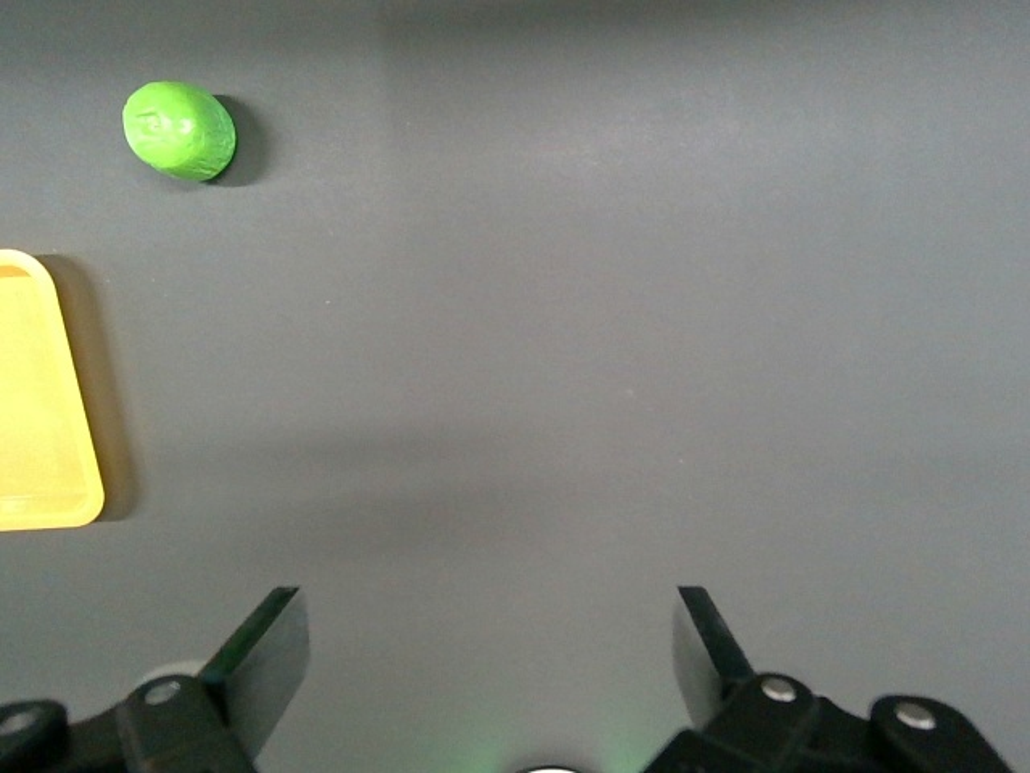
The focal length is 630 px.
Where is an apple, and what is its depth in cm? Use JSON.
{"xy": [179, 129], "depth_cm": 47.7}
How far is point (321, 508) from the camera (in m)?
0.617
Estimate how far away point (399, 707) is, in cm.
66.9
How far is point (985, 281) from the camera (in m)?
0.549
